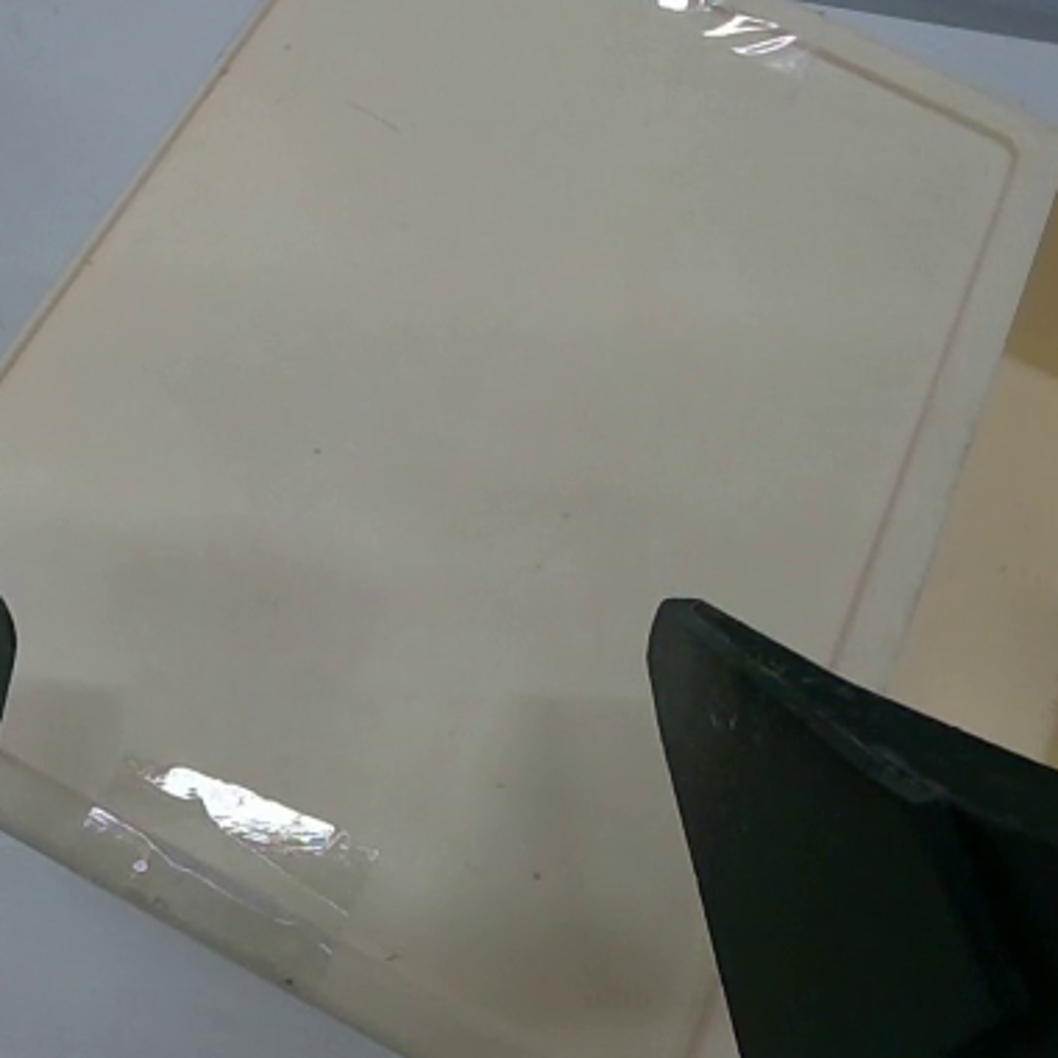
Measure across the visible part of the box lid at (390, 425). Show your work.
True span ≈ 16.3 cm
Edge pixels: (77, 269), (884, 672)
Apparent span = √((884 - 77)² + (672 - 269)²) = 902 px
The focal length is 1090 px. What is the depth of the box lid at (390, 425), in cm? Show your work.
Depth = focal length × true span / apparent span = 1090 × 16.3 / 902 = 19.7 cm
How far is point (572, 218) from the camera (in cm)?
21.7
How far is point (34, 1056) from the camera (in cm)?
37.0
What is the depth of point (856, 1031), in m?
0.088
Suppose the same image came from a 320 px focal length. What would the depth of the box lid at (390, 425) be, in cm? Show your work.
Depth = focal length × true span / apparent span = 320 × 16.3 / 902 = 5.8 cm
